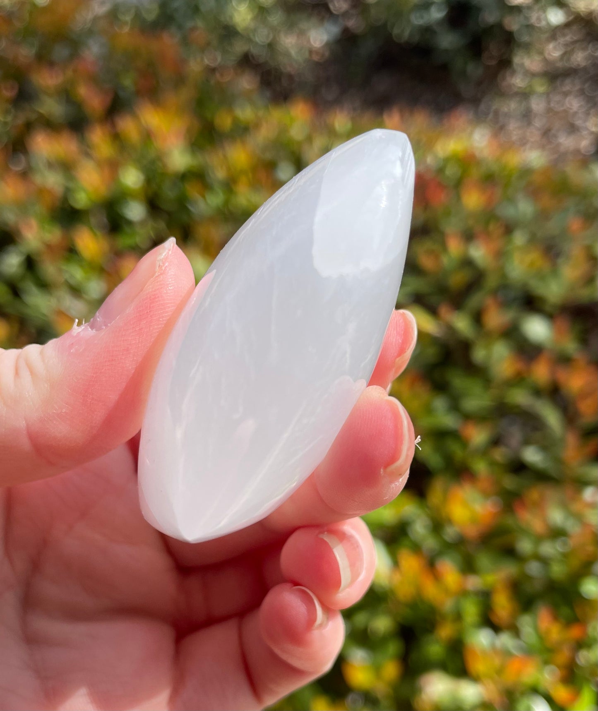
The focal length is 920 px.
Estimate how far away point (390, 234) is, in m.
0.131
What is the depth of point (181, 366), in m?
0.131
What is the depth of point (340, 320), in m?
0.129
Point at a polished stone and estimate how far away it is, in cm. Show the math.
Location: (278, 342)
Edge pixels: (170, 533), (395, 132)
Span in pixels = sqrt((395 - 170)**2 + (533 - 132)**2) = 460 px
Real span ~ 6.5 cm
Distance = focal length * real span / span in pixels = 920 * 6.5 / 460 = 13.0 cm
